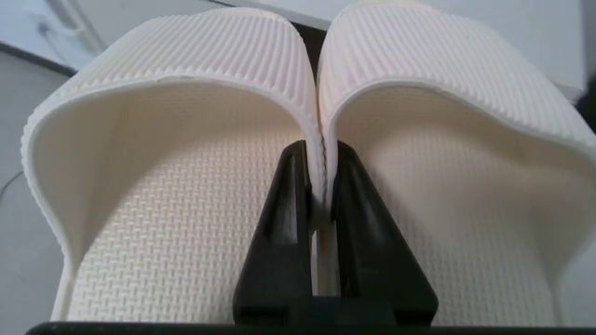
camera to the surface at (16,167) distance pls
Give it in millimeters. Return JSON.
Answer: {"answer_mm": 1071}
